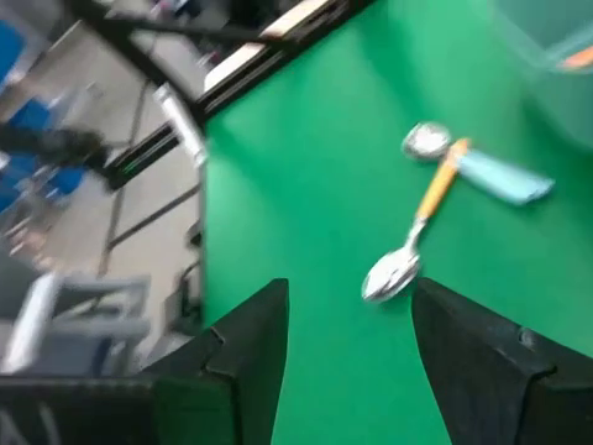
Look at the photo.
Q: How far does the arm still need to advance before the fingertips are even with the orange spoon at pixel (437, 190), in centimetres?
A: About 28.4 centimetres, forward only.
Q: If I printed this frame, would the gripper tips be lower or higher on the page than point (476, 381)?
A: The gripper tips are higher in the frame.
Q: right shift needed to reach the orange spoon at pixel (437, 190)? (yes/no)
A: yes
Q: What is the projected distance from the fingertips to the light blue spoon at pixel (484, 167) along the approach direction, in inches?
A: Approx. 10.8 inches.
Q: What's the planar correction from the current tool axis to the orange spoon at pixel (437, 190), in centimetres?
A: Go 11.2 centimetres right and 4.9 centimetres down.
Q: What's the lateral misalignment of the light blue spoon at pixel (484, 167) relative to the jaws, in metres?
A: That's 0.150 metres right.
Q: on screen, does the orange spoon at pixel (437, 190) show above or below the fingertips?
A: In the image, the orange spoon at pixel (437, 190) is above the fingertips.
